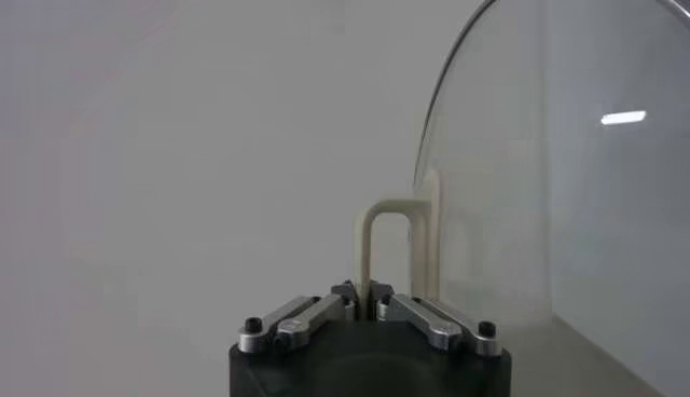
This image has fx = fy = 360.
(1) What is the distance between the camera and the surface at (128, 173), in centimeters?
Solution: roughly 62.7 centimeters
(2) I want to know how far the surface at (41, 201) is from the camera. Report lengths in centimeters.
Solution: roughly 63.6 centimeters
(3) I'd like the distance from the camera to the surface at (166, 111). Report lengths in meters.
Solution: roughly 0.613 meters
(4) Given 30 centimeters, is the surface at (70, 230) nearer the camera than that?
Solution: no
